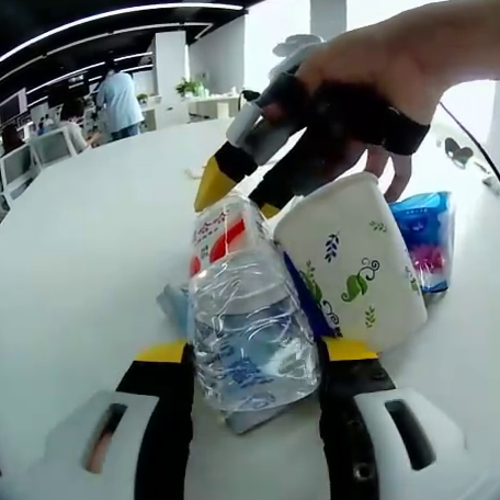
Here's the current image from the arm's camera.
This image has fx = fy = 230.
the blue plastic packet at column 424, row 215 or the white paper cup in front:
white paper cup
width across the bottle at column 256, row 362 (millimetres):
50
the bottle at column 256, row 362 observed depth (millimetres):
86
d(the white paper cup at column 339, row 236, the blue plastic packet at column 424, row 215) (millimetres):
85
